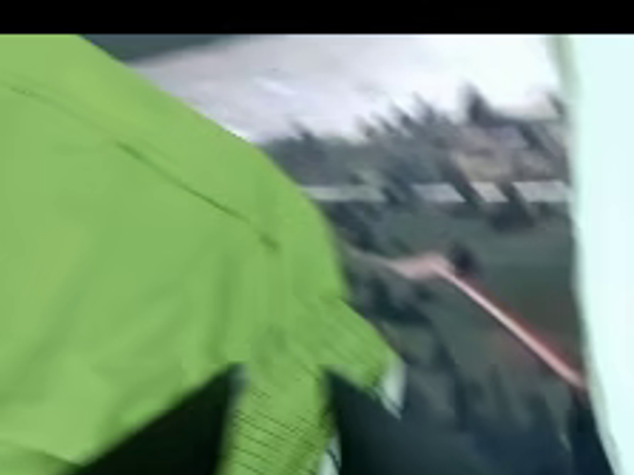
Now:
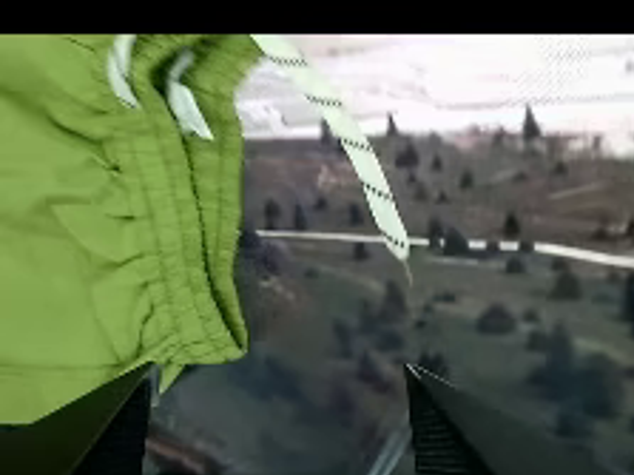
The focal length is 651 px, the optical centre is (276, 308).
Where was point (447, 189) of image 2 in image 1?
moved
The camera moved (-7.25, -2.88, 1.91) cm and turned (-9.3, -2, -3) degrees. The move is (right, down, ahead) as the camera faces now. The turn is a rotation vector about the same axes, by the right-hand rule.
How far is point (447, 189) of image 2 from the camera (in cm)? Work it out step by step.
Match in image 1: it moved, so can't triangulate
Depth: about 27.5 cm
